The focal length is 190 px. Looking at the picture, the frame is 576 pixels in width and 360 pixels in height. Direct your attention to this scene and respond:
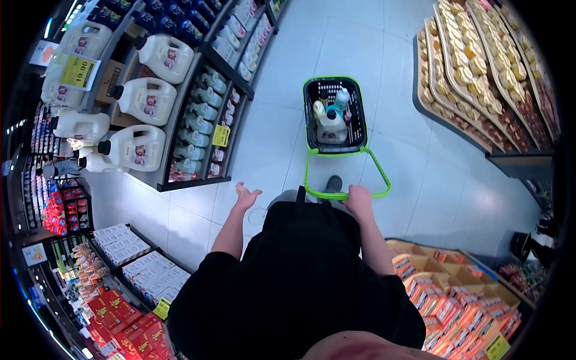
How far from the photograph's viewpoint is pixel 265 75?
61.87 inches

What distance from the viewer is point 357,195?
570 millimetres

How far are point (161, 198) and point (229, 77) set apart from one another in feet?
5.40

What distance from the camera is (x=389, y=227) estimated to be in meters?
1.46

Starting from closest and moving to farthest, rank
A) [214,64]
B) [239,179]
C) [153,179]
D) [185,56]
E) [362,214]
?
[362,214] < [185,56] < [153,179] < [214,64] < [239,179]

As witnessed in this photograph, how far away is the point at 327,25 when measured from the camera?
134.9 cm

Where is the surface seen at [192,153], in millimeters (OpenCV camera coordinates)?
(-567, -163, 1029)

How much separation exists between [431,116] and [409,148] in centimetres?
44.5

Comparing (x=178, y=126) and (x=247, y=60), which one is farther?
(x=247, y=60)

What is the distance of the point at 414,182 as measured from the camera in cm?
138.3

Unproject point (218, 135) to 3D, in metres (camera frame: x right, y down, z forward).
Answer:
(-0.461, -0.303, 1.195)

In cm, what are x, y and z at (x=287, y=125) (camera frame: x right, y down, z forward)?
(2.5, -48.5, 160.5)

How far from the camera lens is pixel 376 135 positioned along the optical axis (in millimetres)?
1434

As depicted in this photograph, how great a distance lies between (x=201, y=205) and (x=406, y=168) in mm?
2001

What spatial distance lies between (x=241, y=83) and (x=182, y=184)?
883 mm

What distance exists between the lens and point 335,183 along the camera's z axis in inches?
56.80

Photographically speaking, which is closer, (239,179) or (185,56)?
(185,56)

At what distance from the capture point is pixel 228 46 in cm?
96.1

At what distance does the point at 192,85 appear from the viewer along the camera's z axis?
805 millimetres

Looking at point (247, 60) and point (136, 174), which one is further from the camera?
point (247, 60)

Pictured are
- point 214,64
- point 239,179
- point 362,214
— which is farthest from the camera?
point 239,179

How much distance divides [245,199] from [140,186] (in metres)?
2.23

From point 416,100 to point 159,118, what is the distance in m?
1.96
